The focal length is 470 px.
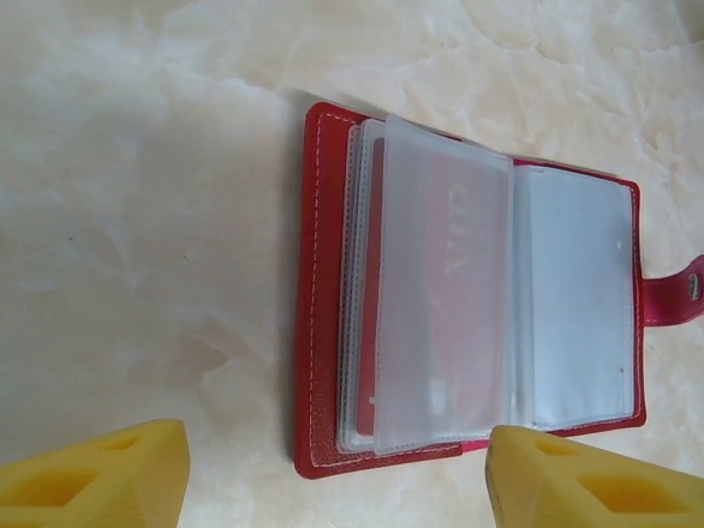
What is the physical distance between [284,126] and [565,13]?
148 millimetres

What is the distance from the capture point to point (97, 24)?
11.6 centimetres

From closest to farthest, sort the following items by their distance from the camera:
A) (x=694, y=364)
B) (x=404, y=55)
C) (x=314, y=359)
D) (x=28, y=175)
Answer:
(x=28, y=175) → (x=314, y=359) → (x=404, y=55) → (x=694, y=364)

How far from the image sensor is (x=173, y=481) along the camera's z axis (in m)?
0.084

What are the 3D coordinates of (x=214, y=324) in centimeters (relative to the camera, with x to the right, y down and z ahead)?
(-3.6, 1.6, 12.3)

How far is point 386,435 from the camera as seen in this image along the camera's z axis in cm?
13.4

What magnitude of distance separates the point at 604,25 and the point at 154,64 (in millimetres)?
204

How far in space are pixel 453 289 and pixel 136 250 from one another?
0.092 metres

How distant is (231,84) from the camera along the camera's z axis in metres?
0.131

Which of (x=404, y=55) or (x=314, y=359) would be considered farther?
(x=404, y=55)

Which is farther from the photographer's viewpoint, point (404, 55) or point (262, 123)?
point (404, 55)

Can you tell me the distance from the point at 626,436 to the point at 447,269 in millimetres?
124

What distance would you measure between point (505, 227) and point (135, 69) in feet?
0.400

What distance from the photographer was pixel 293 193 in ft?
0.451

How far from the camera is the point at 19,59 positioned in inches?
4.21

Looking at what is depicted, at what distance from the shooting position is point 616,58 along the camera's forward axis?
0.734 ft

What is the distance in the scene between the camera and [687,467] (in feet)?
0.723

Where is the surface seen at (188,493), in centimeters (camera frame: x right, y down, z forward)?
(-4.1, 5.8, 11.5)

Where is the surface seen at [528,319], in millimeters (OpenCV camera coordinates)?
(62, 20, 168)

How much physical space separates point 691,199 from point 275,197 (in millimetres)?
224

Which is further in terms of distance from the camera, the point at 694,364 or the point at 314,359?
the point at 694,364

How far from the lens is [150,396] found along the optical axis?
0.371 ft

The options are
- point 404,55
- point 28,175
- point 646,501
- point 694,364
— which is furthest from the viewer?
point 694,364
